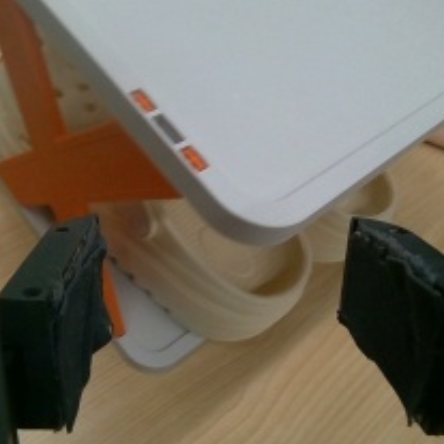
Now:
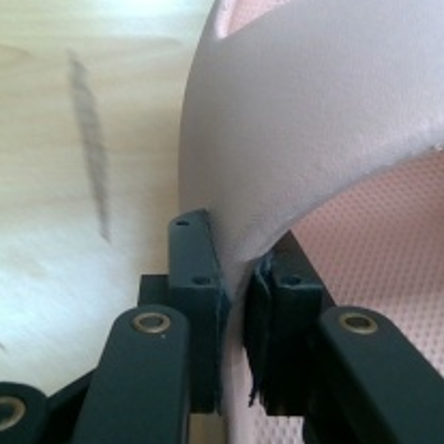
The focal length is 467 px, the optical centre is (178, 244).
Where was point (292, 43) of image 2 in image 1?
out of view
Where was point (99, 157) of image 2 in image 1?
out of view
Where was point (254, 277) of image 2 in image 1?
on the gripper
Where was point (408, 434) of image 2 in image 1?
on the gripper
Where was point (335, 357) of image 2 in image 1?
on the gripper
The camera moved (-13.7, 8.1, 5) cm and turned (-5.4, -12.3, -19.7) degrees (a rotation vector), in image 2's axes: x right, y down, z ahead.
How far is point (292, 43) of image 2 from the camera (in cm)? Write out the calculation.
In image 1: out of view, so can't triangulate
Depth by eye ≈ 9.3 cm
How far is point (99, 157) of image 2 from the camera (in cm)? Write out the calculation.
In image 1: out of view, so can't triangulate
Depth by eye ≈ 20.0 cm
